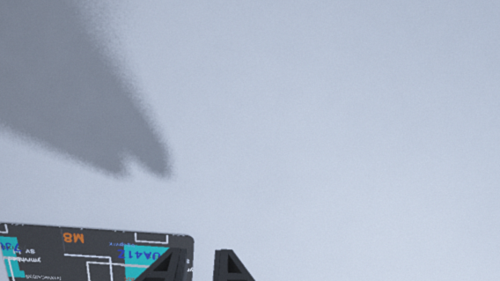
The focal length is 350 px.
the card side-to-side offset from the jaws (centimetres; use signs: + is right): -5.8
point (257,266) side-to-side offset from the jaws (centimetres; positive means right): 2.2
point (463,11) side-to-side offset from the jaws (centimetres; use signs: + is right): 8.8
